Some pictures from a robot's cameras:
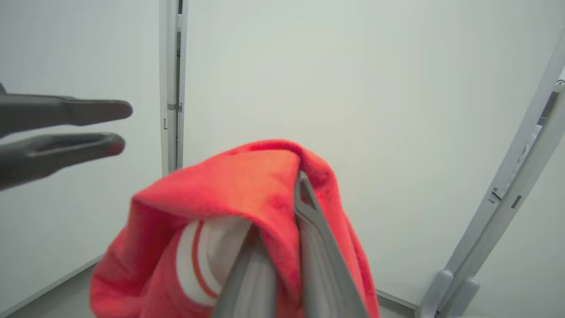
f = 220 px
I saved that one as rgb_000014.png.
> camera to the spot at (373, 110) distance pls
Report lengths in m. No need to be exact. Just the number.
0.61
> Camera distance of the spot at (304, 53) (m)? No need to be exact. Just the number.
0.63
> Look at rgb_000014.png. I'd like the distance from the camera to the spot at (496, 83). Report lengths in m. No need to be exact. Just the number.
0.49
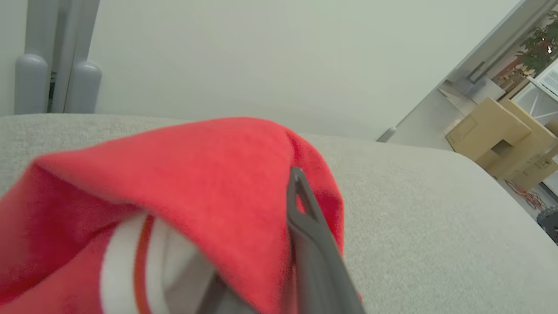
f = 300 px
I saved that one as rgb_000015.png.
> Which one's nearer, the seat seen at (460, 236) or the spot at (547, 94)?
seat seen at (460, 236)
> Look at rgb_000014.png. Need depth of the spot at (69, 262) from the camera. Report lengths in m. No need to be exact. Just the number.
0.57
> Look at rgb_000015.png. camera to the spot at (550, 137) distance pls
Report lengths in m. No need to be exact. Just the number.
1.88
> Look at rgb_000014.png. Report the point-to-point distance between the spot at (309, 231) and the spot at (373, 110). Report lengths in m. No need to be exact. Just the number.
0.60
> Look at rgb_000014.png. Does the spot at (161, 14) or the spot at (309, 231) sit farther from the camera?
spot at (161, 14)
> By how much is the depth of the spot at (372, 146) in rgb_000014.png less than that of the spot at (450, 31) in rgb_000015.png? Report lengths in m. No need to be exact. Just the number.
0.18
